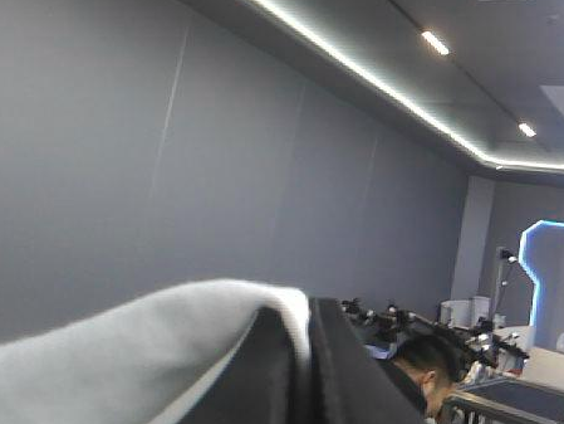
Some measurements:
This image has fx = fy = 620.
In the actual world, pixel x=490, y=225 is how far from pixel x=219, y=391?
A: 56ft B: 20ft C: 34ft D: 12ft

B

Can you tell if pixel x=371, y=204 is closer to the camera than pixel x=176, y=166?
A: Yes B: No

B

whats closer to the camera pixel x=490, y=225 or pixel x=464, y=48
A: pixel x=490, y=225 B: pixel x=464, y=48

B

